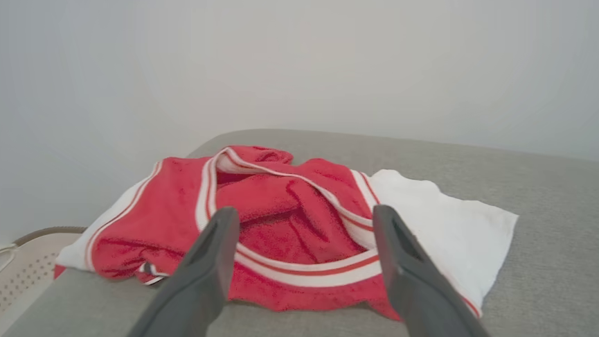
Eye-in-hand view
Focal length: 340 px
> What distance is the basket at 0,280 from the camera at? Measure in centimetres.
61.1 cm
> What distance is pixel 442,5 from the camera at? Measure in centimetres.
47.7 cm
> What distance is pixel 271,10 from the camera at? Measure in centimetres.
54.1 cm
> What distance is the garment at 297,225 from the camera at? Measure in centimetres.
24.6 cm
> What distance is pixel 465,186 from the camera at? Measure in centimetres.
34.3 cm
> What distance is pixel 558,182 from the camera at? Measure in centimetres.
34.3 cm
